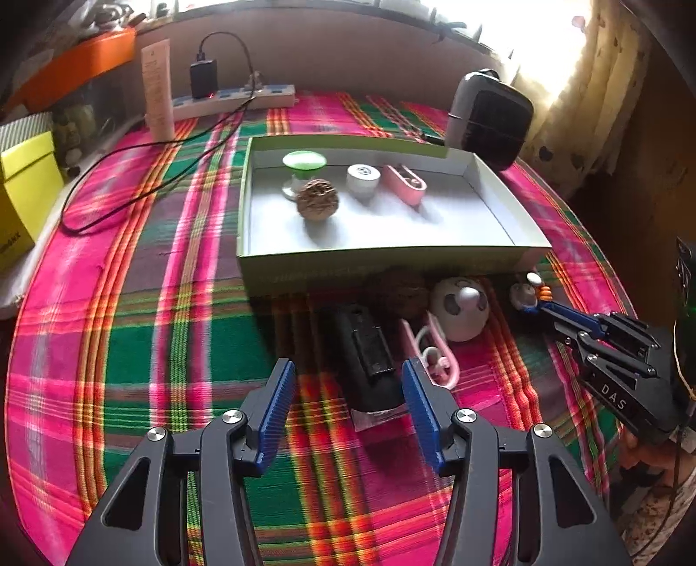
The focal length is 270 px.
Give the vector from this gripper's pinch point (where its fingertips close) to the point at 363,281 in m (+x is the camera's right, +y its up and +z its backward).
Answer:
(0.009, 0.043, -0.028)

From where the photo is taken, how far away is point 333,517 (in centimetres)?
9.4

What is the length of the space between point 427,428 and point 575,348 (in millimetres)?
137

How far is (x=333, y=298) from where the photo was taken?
159 mm

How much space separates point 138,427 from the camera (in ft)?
0.317

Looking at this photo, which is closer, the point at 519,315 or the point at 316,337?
the point at 316,337

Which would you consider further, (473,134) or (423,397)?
(473,134)

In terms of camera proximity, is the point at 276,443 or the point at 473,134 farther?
the point at 473,134

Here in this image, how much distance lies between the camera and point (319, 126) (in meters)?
0.294

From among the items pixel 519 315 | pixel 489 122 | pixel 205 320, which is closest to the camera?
pixel 205 320

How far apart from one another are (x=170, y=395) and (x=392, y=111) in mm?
511

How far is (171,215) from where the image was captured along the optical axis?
0.585 feet

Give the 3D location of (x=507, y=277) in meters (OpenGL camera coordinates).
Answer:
(0.134, 0.015, -0.196)

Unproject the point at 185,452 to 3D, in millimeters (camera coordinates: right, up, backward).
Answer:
(-50, -48, -61)

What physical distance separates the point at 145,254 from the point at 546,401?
30.7 centimetres

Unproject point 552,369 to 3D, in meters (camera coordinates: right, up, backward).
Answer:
(0.156, -0.057, -0.155)

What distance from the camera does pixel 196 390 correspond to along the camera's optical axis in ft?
0.382

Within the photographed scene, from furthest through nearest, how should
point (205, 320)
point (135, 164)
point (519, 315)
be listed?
1. point (135, 164)
2. point (519, 315)
3. point (205, 320)

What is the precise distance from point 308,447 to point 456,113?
1.221 ft

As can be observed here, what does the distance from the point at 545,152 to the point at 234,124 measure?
2.634 feet

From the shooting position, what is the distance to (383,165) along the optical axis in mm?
249

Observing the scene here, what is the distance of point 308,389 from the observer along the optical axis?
0.129 meters

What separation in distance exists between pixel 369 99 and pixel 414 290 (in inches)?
18.81

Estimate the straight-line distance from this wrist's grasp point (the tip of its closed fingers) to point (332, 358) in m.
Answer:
0.012

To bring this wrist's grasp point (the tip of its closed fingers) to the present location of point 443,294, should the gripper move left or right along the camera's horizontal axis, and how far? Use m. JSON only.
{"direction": "right", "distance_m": 0.057}

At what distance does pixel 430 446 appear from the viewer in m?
0.072

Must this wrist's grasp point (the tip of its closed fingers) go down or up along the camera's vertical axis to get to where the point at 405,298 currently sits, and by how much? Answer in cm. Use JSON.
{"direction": "up", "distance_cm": 3.3}
